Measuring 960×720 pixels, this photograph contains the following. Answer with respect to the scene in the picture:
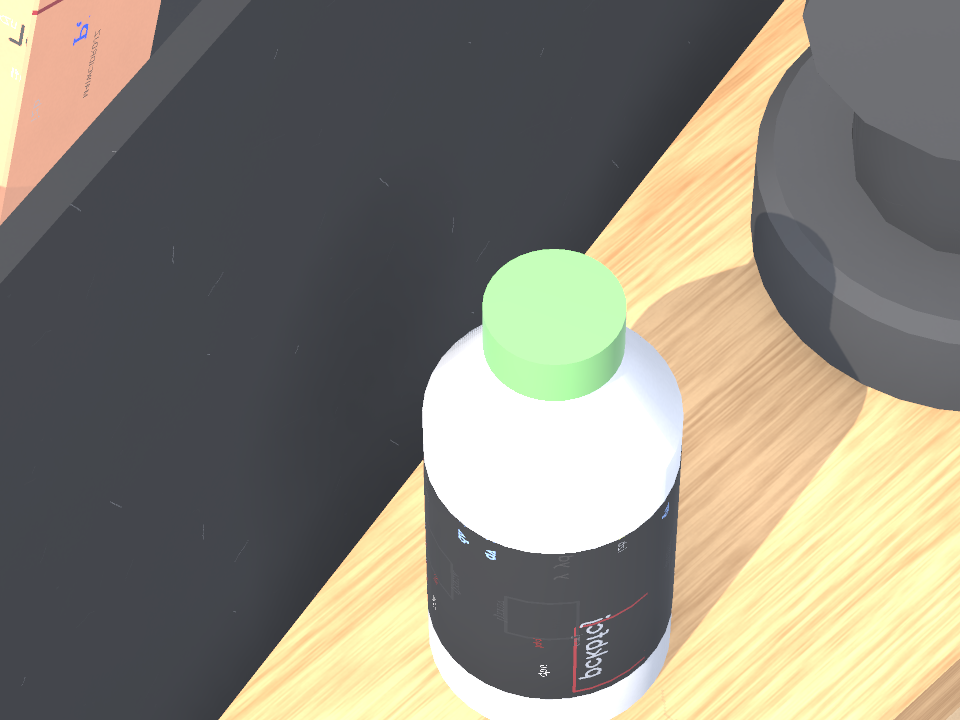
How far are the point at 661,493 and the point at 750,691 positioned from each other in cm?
8.3

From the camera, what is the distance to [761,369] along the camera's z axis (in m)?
1.001

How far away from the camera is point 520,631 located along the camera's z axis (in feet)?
2.977

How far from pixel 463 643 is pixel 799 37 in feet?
0.717

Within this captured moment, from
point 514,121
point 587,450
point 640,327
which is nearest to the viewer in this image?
point 587,450

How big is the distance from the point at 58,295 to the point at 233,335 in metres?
0.087

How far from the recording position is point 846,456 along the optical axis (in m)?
0.986

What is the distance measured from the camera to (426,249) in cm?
92.4

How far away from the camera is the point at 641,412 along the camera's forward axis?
0.871 m

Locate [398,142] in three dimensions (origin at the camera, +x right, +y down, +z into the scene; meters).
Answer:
(-0.017, -0.046, 0.880)

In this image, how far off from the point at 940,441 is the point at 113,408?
25.4 centimetres

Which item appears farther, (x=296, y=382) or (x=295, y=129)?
(x=296, y=382)

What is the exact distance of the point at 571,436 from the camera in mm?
863

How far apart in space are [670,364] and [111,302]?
0.244 meters

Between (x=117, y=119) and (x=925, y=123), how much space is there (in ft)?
0.748

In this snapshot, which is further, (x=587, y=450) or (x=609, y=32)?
(x=609, y=32)

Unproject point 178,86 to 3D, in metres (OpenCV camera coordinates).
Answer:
(-0.056, -0.051, 0.771)

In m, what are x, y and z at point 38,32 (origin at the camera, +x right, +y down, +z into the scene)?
(-0.094, -0.070, 0.881)

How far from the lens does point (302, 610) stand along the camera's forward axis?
96.0cm

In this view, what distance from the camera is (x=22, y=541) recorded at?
803 mm

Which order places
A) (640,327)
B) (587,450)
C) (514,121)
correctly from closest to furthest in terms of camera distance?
(587,450) < (514,121) < (640,327)

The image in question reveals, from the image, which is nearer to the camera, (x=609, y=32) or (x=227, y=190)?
(x=227, y=190)

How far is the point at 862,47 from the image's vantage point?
904 mm
